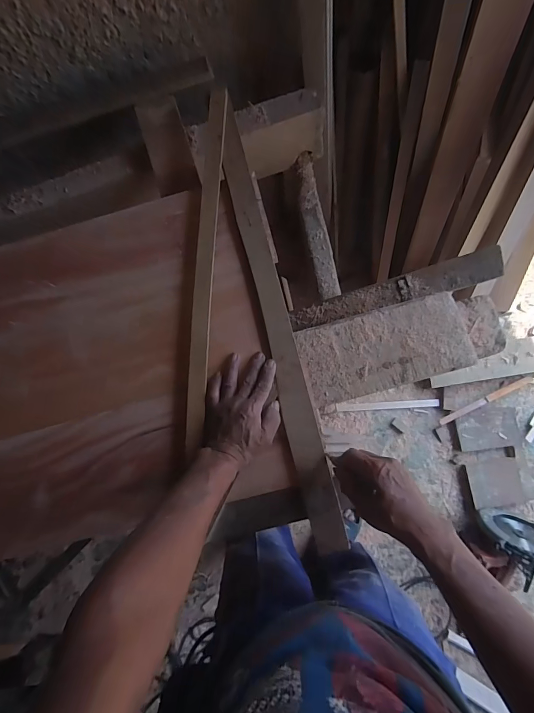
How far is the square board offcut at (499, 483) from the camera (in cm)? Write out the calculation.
Edge pixels: (469, 489), (521, 477)
Real span ≈ 17.7 cm
Apparent span = √((521 − 469)² + (489 − 477)²) = 53 px
Focal length ≈ 350 px
Distance from the camera = focal length × real span / apparent span = 350 × 17.7 / 53 = 116.9 cm
